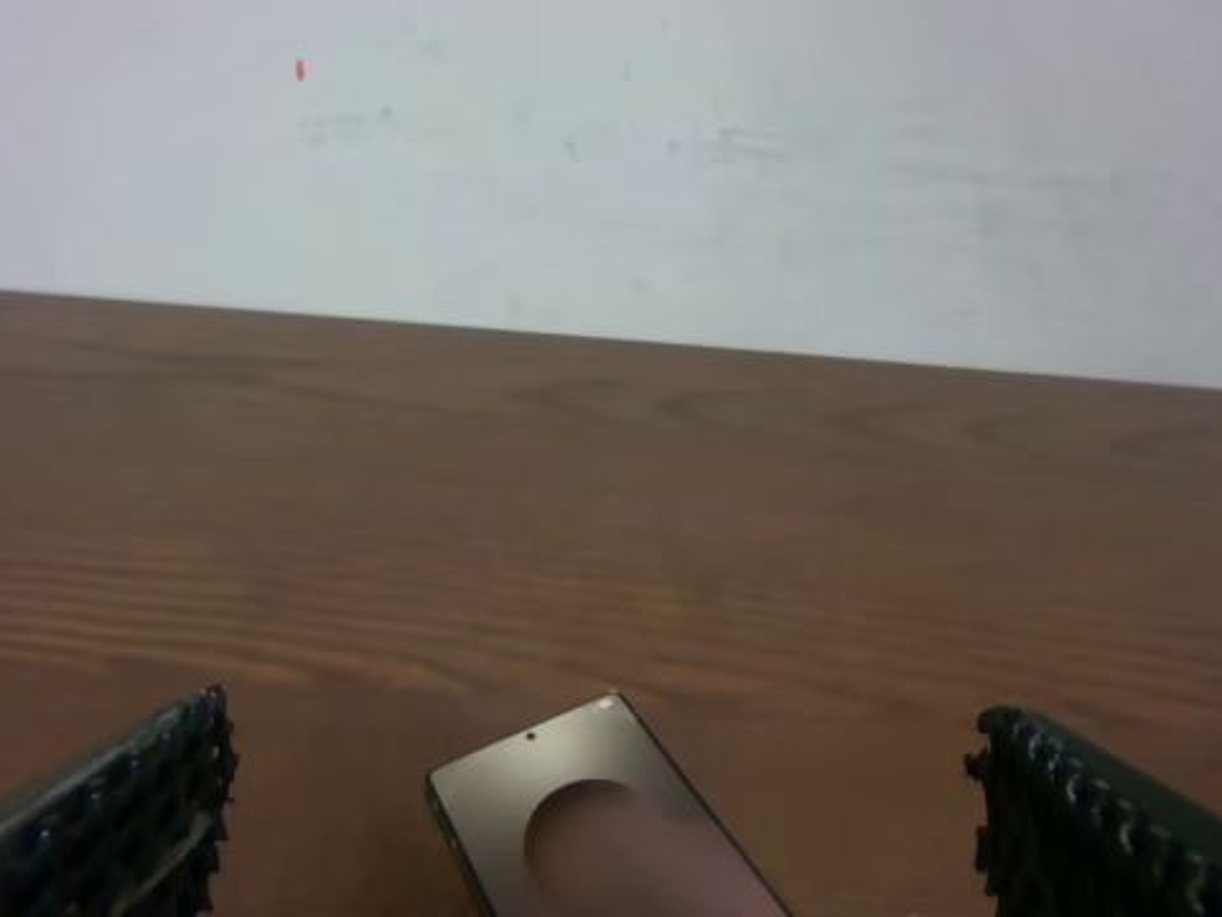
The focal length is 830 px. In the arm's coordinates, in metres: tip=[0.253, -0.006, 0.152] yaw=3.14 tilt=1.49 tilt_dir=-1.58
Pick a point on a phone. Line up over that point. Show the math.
Phone: pixel (584, 831)
Where the gripper would land: below the image
Error right in the image ≈ 0.003 m
Error up in the image ≈ 0.105 m
Image right, in the arm's axes = (cos(yaw), sin(yaw)) = (cos(3.14), sin(3.14)) = (-1.000, 0.002)
Image up, in the arm's axes = (-sin(yaw), cos(yaw)) = (-0.002, -1.000)
Move = error right * image right + error up * image up = 0.003 * (-1.000, 0.002) + 0.105 * (-0.002, -1.000) = (-0.003, -0.105) m
Goal = tip + move = (0.253, -0.006) + (-0.003, -0.105) = (0.250, -0.111) m
Distance to move = sqrt((-0.003)^2 + (-0.105)^2) = 0.105 m
Lined up before moving (within 0.02 m)? 0.105 >= 0.02, so no
